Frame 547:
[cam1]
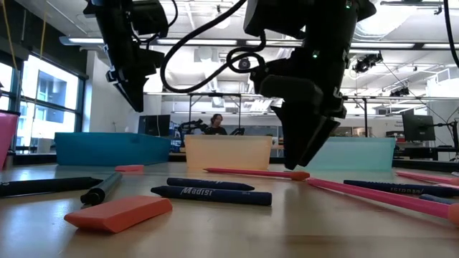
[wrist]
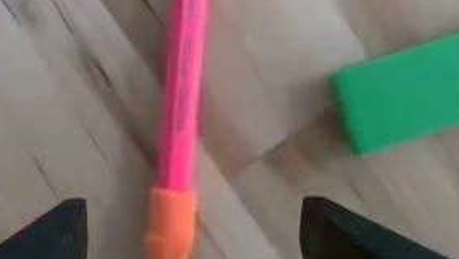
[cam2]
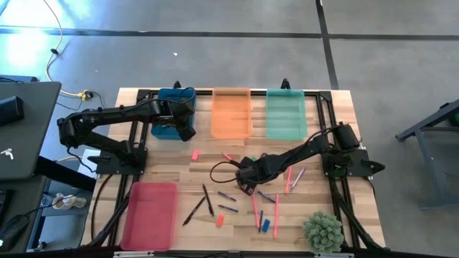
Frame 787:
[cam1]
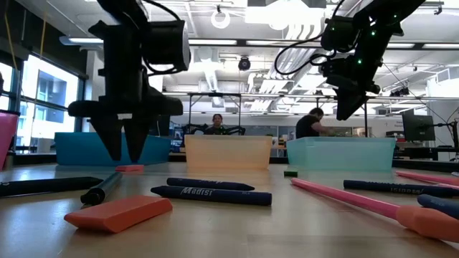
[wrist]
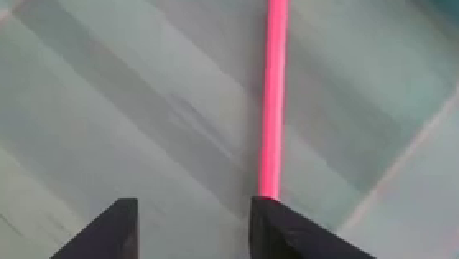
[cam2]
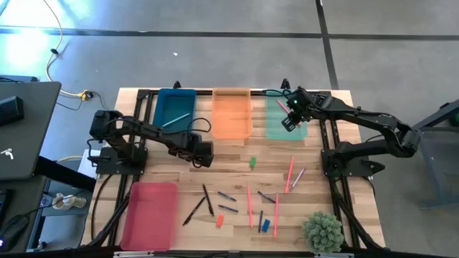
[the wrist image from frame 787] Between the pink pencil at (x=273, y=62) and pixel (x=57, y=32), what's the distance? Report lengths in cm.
I get 9.6 centimeters.
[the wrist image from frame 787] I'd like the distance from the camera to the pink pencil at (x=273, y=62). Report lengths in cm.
It's roughly 24.3 centimeters from the lens.
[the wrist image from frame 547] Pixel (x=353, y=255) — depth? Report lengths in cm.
It's roughly 8.8 centimeters from the lens.
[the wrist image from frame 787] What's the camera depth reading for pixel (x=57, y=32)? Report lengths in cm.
It's roughly 22.1 centimeters from the lens.
